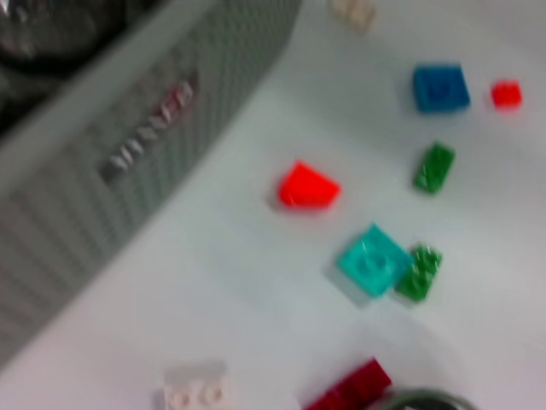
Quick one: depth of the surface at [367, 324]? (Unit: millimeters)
293
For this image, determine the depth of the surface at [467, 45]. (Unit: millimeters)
377
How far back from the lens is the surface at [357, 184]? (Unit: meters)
0.324
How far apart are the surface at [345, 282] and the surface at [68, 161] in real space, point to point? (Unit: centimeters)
18.1
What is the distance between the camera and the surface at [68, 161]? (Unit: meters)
0.167
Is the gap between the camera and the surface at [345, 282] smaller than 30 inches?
yep
